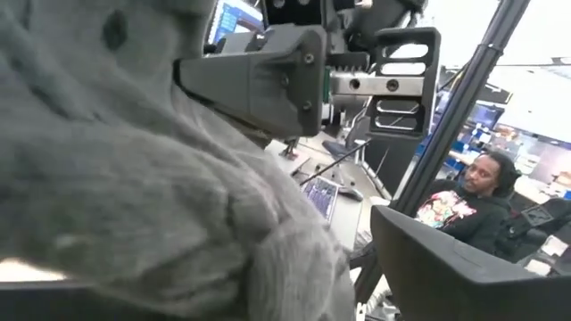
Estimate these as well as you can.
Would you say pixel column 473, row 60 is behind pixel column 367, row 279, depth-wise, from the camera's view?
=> No.
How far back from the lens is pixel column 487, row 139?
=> Approx. 398.1 cm.
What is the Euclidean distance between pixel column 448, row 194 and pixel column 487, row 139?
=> Approx. 269.9 cm.
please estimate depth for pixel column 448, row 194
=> Approx. 194.9 cm.
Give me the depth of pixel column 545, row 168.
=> Approx. 370.8 cm.
